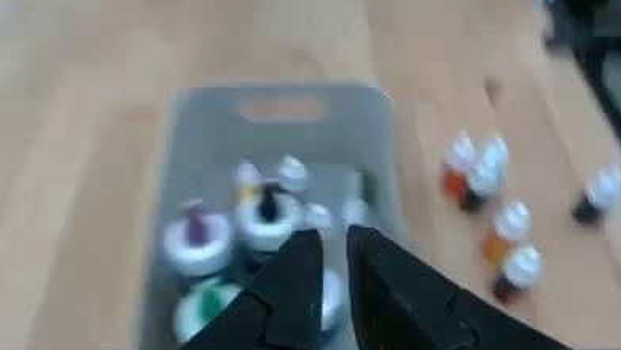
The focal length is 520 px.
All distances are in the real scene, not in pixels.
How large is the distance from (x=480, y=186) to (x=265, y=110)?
15.9cm

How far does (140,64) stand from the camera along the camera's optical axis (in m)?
0.468

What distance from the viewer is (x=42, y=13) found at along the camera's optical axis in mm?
511

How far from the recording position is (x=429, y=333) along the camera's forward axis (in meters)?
0.066

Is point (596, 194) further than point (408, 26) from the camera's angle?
No

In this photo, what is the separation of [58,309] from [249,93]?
0.604 feet

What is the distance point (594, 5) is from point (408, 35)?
1.230ft

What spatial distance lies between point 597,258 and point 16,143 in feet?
1.457

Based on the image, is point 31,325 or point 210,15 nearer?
point 31,325

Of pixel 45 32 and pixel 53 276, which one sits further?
pixel 45 32

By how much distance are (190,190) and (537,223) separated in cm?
24.9

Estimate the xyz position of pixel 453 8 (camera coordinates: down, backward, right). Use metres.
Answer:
(-0.177, -0.547, 0.150)

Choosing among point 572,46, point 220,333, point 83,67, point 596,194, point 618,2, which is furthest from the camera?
point 618,2

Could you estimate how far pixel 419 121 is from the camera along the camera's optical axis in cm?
44.0

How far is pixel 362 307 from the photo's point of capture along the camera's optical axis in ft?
0.317

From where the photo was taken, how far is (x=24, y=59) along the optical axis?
466 mm

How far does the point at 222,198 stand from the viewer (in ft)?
1.230

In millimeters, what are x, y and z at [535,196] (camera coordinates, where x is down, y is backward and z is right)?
(16, -398, 169)

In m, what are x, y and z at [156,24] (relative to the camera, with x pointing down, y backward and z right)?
(-0.153, -0.508, -0.156)

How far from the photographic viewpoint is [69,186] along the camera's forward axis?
378mm

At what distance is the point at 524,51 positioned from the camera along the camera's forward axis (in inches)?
19.85

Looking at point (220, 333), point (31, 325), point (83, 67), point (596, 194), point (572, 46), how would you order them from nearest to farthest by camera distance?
1. point (220, 333)
2. point (31, 325)
3. point (596, 194)
4. point (83, 67)
5. point (572, 46)

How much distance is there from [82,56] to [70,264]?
8.87 inches
